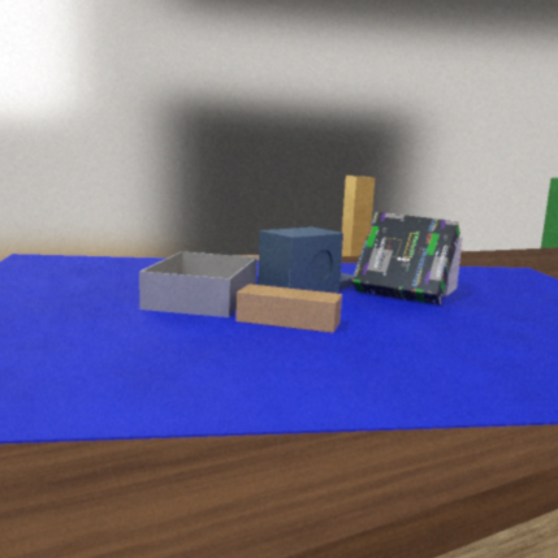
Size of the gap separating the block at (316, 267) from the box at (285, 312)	46 mm
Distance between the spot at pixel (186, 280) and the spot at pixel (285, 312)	84 mm
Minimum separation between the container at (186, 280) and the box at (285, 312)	9 mm
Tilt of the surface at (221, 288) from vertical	0°
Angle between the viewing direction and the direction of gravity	78°
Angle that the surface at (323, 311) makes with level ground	90°
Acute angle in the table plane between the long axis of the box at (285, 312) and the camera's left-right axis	16°
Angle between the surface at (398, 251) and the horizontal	51°
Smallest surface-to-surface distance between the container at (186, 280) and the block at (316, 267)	4 mm
